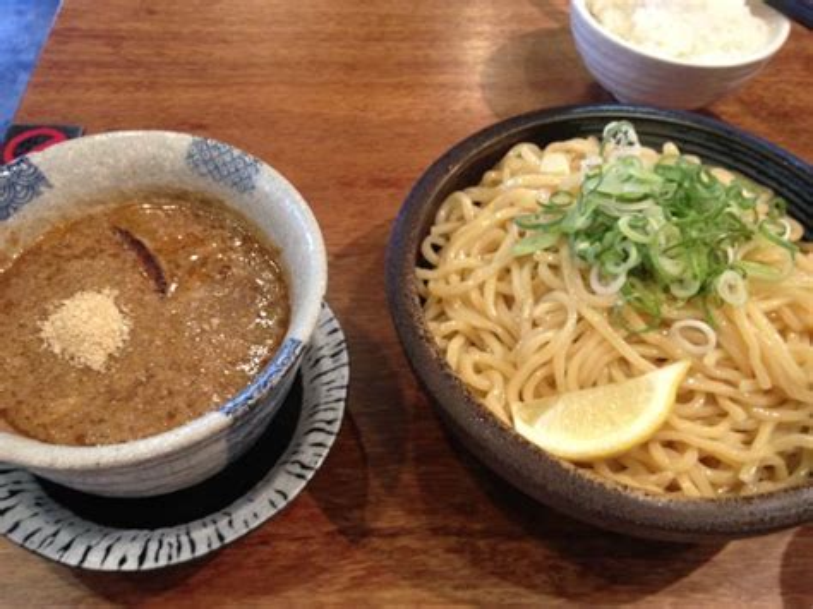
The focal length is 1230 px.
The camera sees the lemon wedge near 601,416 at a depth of 52.3 centimeters.
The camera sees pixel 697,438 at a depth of 53.4 centimeters.
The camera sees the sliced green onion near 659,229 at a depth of 54.8 centimeters.
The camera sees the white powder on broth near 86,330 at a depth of 49.8 centimeters.
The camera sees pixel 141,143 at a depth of 53.5 centimeters.
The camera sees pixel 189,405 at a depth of 48.5 centimeters.
